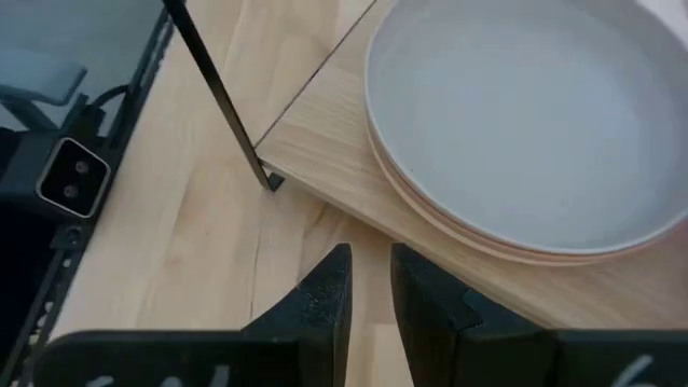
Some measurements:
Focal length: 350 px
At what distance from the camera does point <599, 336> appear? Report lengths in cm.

3.6 cm

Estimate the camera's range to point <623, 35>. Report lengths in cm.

20.9 cm

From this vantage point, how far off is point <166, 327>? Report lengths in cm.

21.0 cm

